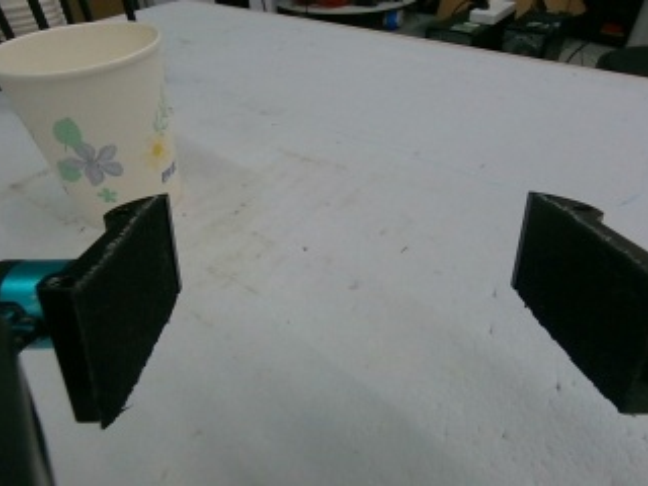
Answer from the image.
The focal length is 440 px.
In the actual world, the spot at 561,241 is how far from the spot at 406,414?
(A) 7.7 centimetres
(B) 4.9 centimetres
(A) 7.7 centimetres
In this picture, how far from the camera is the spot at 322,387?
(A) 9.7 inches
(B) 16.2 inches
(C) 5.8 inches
(C) 5.8 inches
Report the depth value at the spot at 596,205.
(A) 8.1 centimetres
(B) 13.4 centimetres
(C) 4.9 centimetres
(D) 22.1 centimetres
(D) 22.1 centimetres
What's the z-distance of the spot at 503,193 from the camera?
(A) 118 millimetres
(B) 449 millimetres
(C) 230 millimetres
(C) 230 millimetres
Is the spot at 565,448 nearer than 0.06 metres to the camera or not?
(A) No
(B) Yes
(A) No
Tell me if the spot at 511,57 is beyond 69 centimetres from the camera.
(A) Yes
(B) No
(B) No
